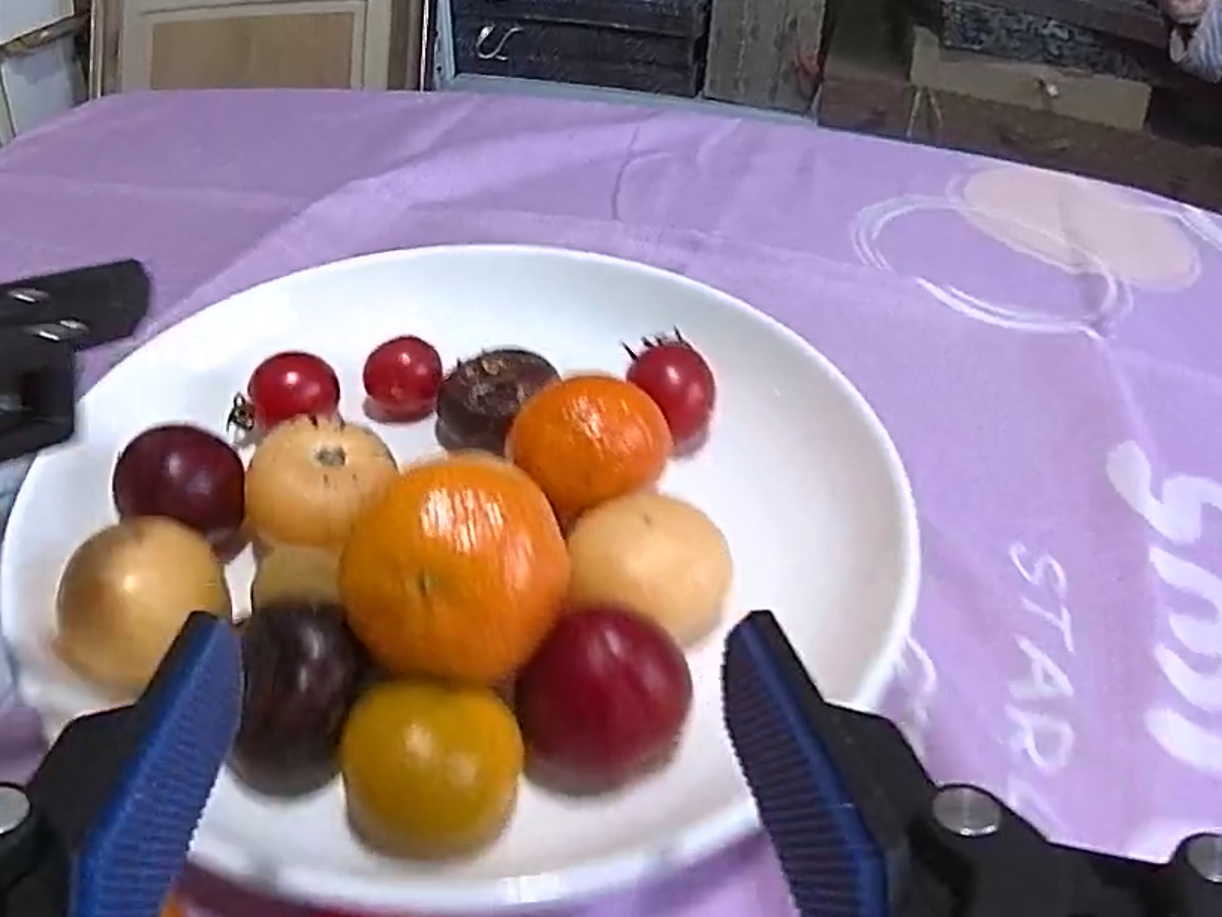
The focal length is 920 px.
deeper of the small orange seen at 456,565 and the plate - the plate
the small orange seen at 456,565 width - 4.8 centimeters
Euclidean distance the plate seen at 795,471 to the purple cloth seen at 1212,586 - 16.1 centimeters
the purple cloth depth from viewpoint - 23.3 centimeters
